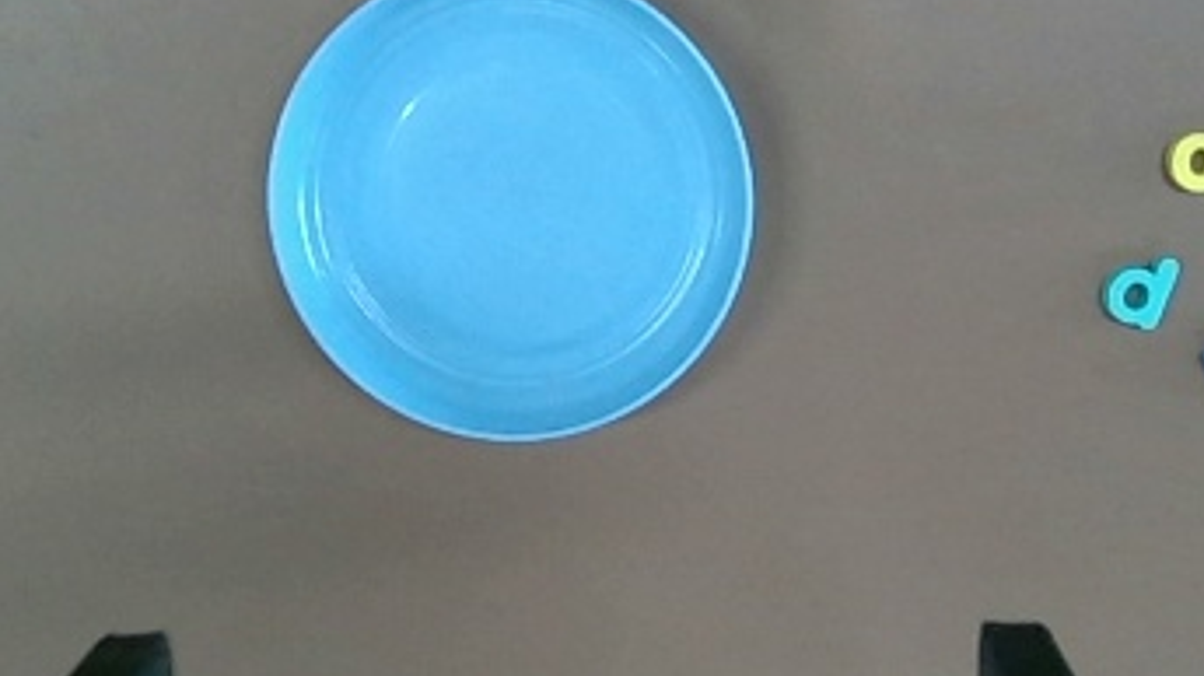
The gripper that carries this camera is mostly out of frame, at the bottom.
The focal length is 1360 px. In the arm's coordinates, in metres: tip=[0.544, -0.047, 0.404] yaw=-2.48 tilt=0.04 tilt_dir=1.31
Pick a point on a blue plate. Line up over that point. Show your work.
Blue plate: pixel (505, 162)
Spot straight below the gripper: (680, 178)
Error right in the image: about -0.073 m
Error up in the image: about 0.007 m
Image right, in the arm's axes = (cos(yaw), sin(yaw)) = (cos(-2.48), sin(-2.48)) = (-0.789, -0.614)
Image up, in the arm's axes = (-sin(yaw), cos(yaw)) = (0.614, -0.789)
Move = error right * image right + error up * image up = -0.073 * (-0.789, -0.614) + 0.007 * (0.614, -0.789) = (0.062, 0.039) m
New position = tip + move = (0.544, -0.047) + (0.062, 0.039) = (0.606, -0.008) m
Length of the move = sqrt(0.062^2 + 0.039^2) = 0.073 m
Already lined up (within 0.02 m)? 0.073 >= 0.02, so no
